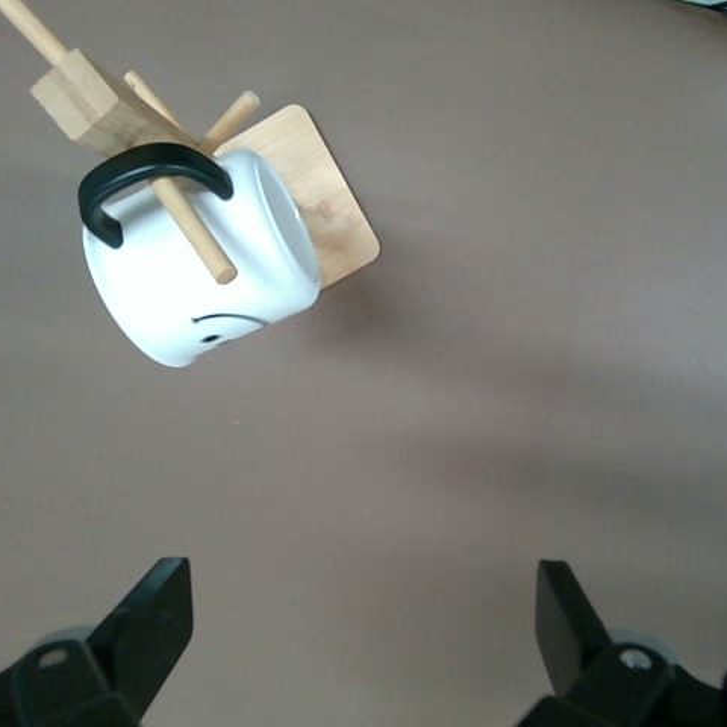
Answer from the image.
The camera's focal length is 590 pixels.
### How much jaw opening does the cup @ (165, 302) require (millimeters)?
Something like 102 mm.

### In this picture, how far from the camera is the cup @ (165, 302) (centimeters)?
It's about 27.4 cm away.

